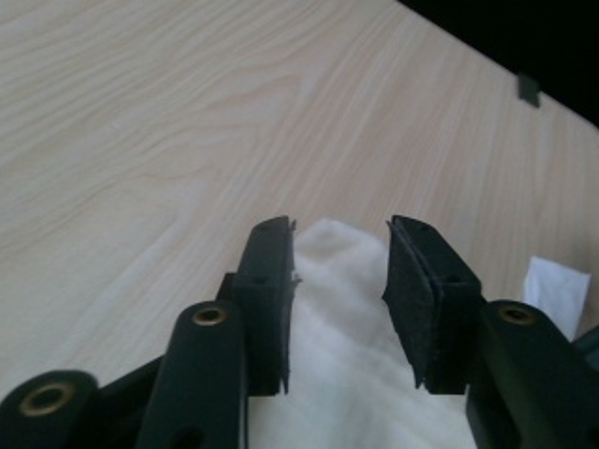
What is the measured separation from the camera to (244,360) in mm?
62

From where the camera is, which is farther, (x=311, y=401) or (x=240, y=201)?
(x=240, y=201)

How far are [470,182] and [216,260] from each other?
0.168 m

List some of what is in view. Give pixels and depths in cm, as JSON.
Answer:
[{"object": "cloth", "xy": [343, 317], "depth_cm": 16.3}]

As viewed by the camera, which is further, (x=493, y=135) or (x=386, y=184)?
(x=493, y=135)

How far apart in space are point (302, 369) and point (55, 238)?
98 millimetres

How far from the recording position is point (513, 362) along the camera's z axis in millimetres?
57

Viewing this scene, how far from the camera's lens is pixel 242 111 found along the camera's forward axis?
21.0 centimetres

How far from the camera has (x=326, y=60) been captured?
266 millimetres

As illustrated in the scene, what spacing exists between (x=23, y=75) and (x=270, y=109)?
4.43 inches

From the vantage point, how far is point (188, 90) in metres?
0.205

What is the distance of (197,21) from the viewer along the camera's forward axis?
240mm

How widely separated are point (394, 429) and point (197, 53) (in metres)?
0.206

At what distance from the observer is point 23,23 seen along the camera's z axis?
0.191 meters

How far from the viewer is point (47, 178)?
151 mm

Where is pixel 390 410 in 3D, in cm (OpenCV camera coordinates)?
(3.3, 6.8, 14.7)

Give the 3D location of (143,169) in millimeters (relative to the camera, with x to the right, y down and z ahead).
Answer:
(-65, -23, 169)

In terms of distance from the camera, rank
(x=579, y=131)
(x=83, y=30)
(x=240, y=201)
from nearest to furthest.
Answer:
(x=240, y=201) → (x=83, y=30) → (x=579, y=131)
